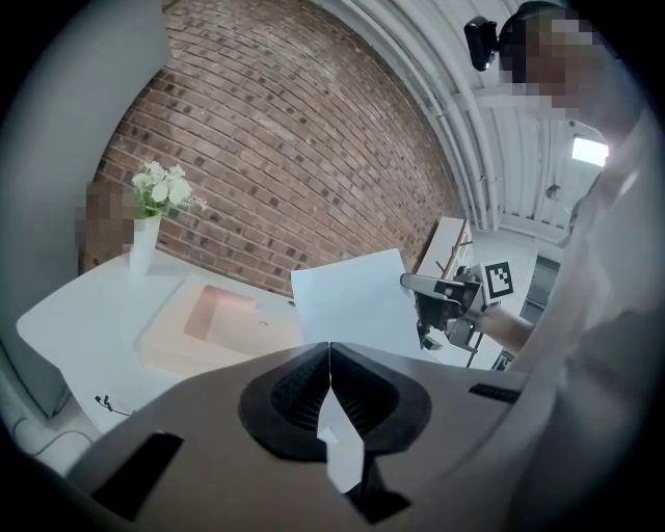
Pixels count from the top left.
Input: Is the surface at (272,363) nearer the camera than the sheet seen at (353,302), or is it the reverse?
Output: the surface at (272,363)
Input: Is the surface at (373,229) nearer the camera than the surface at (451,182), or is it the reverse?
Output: the surface at (373,229)
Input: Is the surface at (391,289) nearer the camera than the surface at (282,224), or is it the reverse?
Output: the surface at (391,289)
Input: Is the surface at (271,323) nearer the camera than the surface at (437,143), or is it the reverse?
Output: the surface at (271,323)
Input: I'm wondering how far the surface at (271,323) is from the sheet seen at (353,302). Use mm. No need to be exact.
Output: 386mm
